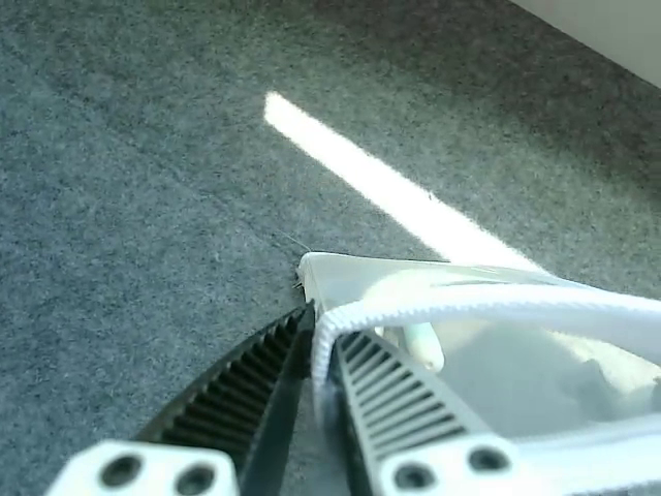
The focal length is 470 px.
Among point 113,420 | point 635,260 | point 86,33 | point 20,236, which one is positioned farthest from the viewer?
point 86,33

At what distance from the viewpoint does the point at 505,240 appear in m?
0.324

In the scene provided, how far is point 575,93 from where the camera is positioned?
37.2 cm

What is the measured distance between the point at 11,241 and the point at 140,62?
157 millimetres

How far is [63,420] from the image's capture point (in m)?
0.265

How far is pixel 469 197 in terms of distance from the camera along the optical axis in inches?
13.12

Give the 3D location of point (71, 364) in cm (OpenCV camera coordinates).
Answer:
(-15.2, 6.8, 27.6)

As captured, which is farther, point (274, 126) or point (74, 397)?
point (274, 126)

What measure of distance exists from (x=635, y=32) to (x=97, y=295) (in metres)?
0.432

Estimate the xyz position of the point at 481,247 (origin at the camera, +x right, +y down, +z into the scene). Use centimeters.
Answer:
(10.4, 0.0, 32.1)

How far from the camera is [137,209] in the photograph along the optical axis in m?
0.311

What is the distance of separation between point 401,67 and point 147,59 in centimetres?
19.4

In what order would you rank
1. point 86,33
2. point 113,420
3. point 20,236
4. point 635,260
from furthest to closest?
1. point 86,33
2. point 635,260
3. point 20,236
4. point 113,420

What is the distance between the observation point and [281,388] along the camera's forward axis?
0.338 ft

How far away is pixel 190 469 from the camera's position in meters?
0.073

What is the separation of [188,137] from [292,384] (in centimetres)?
26.4

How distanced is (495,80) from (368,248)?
7.01 inches

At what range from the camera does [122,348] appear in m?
0.281

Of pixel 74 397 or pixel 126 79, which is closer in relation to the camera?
pixel 74 397

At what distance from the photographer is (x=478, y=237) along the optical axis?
0.324m

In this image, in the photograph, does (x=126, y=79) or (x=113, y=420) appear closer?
(x=113, y=420)

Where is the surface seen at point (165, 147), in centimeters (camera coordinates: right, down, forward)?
(-11.6, -7.1, 32.8)

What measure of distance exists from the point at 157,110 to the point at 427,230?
0.211 meters
